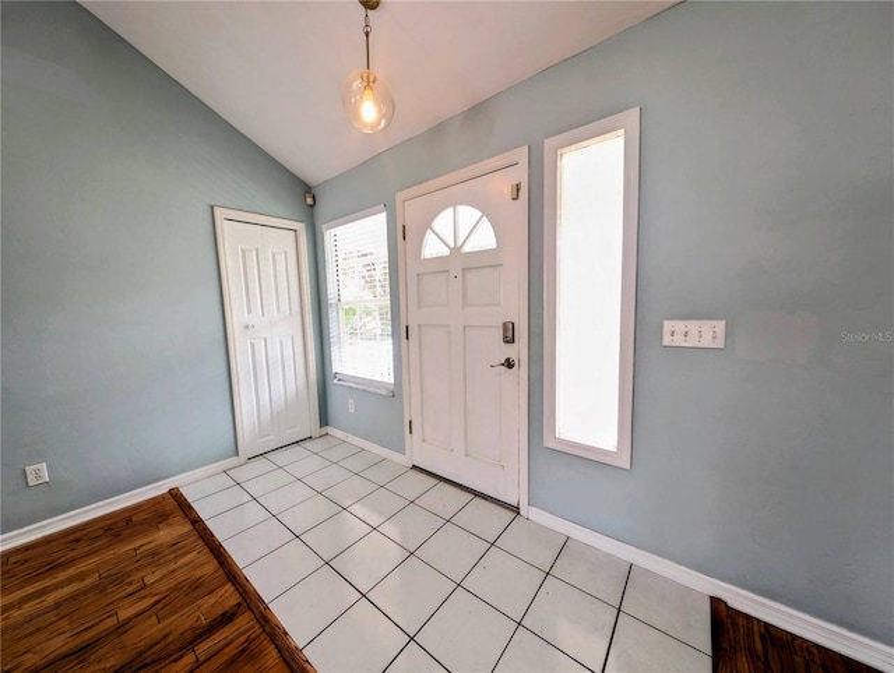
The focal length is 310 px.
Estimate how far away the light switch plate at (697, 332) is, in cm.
134.0
